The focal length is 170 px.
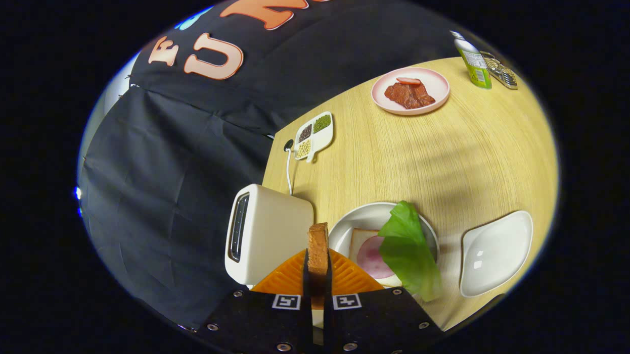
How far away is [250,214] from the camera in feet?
0.81

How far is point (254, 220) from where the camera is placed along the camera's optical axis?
24.4 centimetres

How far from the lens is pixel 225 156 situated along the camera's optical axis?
2.822 ft

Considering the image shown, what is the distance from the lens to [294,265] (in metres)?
0.11

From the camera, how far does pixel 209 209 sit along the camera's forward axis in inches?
29.99

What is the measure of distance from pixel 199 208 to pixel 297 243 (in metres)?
0.74

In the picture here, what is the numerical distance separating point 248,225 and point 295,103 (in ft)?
2.33

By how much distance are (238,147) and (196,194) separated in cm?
39.3

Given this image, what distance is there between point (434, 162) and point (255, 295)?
30.2cm

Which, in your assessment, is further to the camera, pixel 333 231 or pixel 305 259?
pixel 333 231

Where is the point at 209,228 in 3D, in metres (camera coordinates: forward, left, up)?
(0.732, 0.581, -0.311)

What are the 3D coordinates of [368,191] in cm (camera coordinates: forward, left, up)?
(30.3, -10.1, -3.0)

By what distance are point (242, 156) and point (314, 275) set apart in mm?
940

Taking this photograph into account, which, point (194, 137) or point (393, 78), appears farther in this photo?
point (194, 137)

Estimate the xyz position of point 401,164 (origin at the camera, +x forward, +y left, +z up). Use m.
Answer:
(0.273, -0.157, 0.027)

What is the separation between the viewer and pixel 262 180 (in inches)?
38.23

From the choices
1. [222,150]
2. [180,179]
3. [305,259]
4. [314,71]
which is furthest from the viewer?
[222,150]

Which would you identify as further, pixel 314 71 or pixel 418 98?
pixel 314 71

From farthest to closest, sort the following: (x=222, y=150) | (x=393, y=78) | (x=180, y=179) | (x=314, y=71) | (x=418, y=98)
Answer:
1. (x=222, y=150)
2. (x=180, y=179)
3. (x=314, y=71)
4. (x=393, y=78)
5. (x=418, y=98)

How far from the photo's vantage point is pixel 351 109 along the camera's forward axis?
17.32 inches

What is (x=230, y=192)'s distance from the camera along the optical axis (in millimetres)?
859

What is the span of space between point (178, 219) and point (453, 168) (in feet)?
3.55

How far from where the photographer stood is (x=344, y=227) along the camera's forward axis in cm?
27.8
